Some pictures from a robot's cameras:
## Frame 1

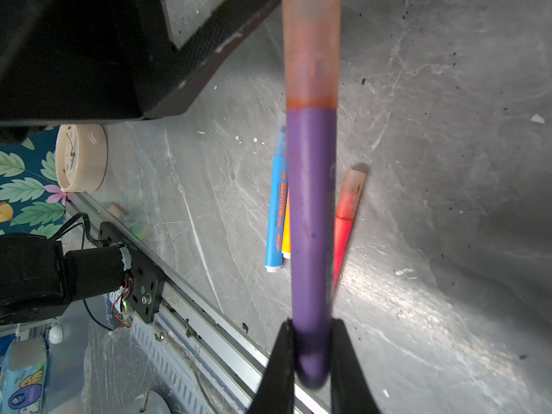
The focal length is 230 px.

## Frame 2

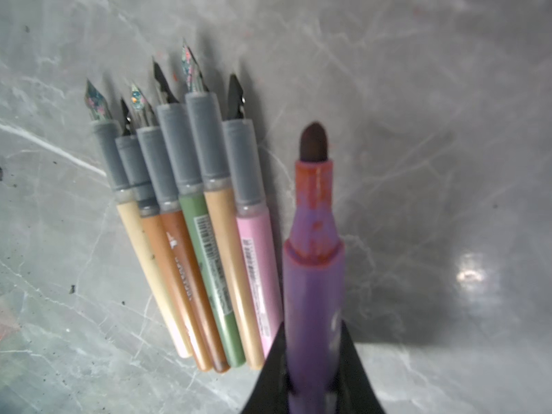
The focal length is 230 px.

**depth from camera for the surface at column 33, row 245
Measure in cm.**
17.9

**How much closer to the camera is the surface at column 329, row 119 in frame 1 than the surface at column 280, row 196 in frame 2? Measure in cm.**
2.9

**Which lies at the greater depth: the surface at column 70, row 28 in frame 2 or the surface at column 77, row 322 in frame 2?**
surface at column 77, row 322 in frame 2

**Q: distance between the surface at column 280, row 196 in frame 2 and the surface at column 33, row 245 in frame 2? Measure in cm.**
18.4

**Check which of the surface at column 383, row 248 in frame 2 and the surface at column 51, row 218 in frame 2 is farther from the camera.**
surface at column 51, row 218 in frame 2

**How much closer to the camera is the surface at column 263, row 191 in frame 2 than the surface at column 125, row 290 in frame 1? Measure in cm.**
29.8

